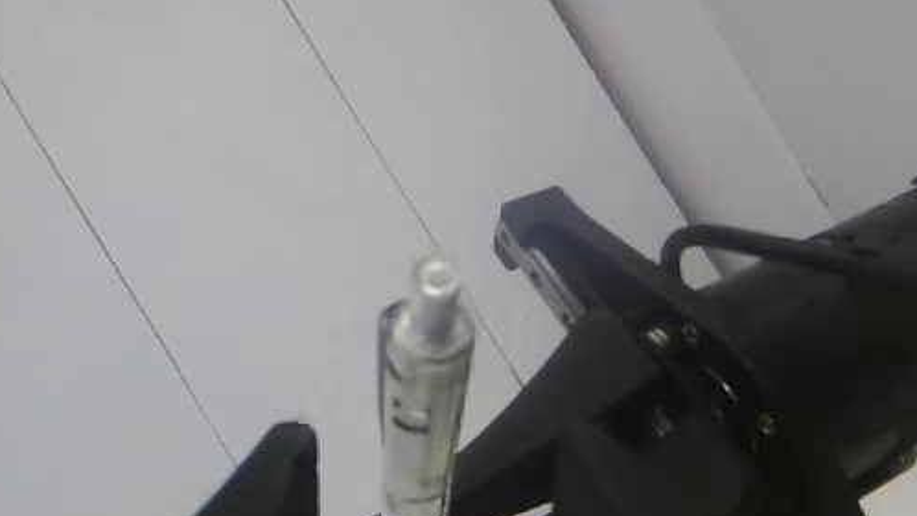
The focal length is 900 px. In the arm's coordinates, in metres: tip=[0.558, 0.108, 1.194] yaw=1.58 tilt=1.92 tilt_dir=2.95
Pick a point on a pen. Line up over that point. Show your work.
Pen: at (420, 432)
Going straight down, the gripper lands at: (435, 485)
Gap right in the picture ≈ 0.002 m
Gap up in the picture ≈ 0.001 m
Picture right, in the arm's axes = (cos(yaw), sin(yaw)) = (cos(1.58), sin(1.58)) = (-0.009, 1.000)
Picture up, in the arm's axes = (-sin(yaw), cos(yaw)) = (-1.000, -0.009)
Move = gap right × picture right + gap up × picture up = 0.002 × (-0.009, 1.000) + 0.001 × (-1.000, -0.009) = (-0.001, 0.002) m
Target = tip + move = (0.558, 0.108) + (-0.001, 0.002) = (0.557, 0.110) m
Length of the move = √((-0.001)² + 0.002²) = 0.002 m
Lined up already (within 0.02 m)? 0.002 < 0.02, so yes
